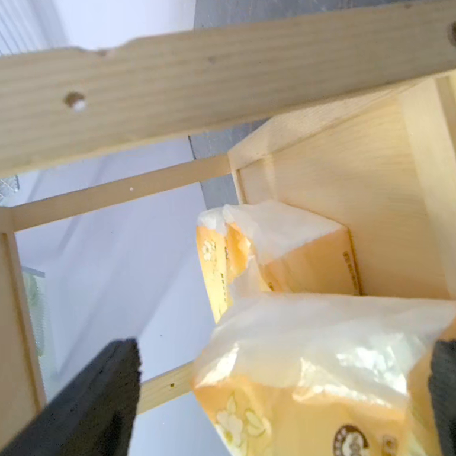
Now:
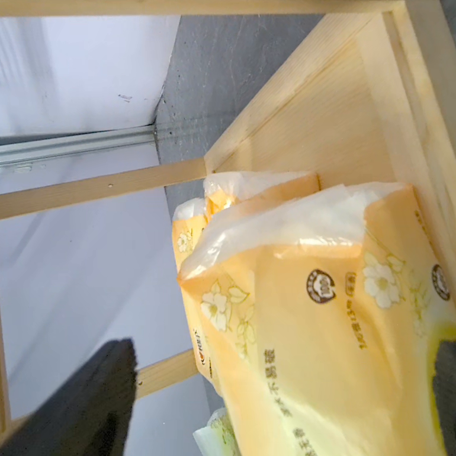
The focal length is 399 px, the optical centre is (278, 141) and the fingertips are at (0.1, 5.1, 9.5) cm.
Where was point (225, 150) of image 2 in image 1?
[249, 155]
